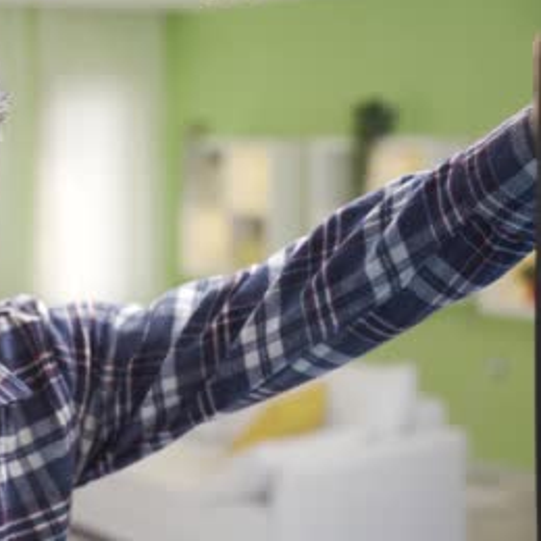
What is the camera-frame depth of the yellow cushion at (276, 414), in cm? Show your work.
Edge pixels: (232, 443), (327, 400)
Physical size parallel to the image plane ≈ 24.7 cm
Size in the image = √((327 − 232)² + (443 − 400)²) = 104 px
Focal length ≈ 1920 px
Depth = focal length × physical size / size in the image = 1920 × 24.7 / 104 = 456.0 cm
